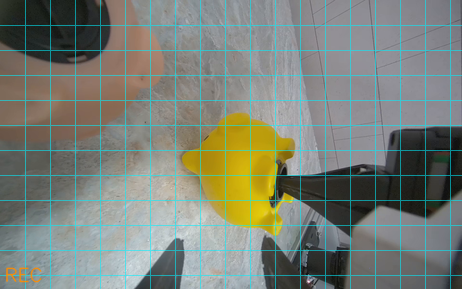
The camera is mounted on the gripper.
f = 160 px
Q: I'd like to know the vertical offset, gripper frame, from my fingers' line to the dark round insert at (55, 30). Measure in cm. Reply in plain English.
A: In the gripper's frame, the dark round insert at (55, 30) sits relative to its pointing line, up or down, at 10 cm up.
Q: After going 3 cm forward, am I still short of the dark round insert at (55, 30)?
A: no
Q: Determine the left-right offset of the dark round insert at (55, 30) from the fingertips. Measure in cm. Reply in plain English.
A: The left/right displacement of the dark round insert at (55, 30) relative to the tool tip is 7 cm left.
